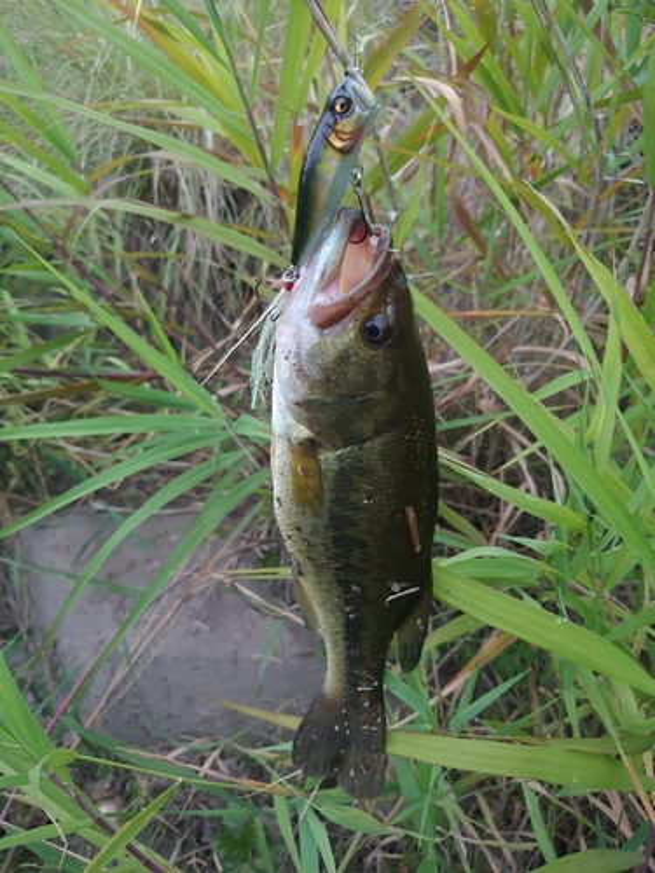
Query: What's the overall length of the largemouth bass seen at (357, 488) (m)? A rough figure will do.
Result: About 0.31 m.
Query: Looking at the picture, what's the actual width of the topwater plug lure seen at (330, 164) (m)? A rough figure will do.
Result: About 0.02 m.
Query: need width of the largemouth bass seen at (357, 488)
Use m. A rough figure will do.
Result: About 0.08 m.
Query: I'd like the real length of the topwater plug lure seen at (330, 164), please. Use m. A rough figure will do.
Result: About 0.10 m.
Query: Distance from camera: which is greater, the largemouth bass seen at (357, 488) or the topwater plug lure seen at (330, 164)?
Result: The largemouth bass.
